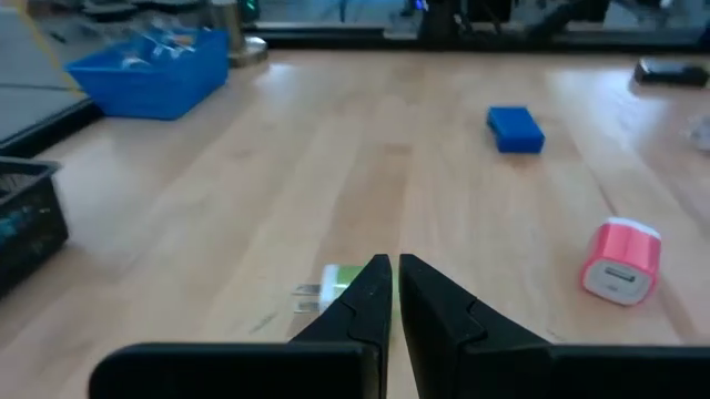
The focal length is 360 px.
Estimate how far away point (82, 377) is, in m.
0.164
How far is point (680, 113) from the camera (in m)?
0.349
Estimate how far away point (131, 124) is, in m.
0.379
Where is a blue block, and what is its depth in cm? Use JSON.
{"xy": [518, 134], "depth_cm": 29.8}
